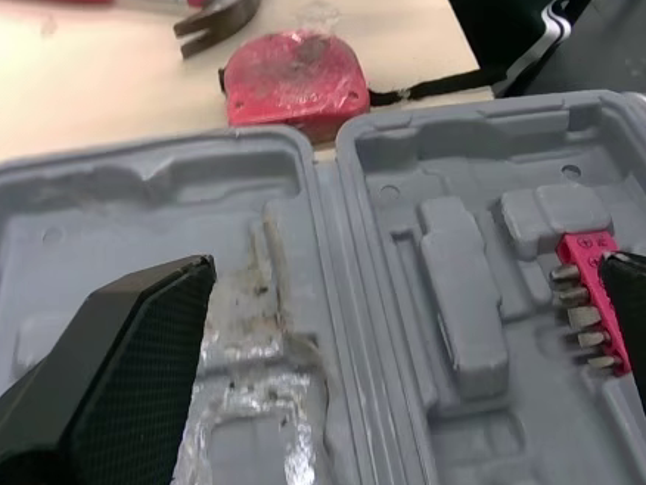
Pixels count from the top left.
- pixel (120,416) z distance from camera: 6.7 cm
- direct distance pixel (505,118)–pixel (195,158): 11.4 cm
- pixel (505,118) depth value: 20.8 cm
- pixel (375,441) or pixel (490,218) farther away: pixel (490,218)
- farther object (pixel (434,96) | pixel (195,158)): pixel (434,96)
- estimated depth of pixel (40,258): 21.0 cm
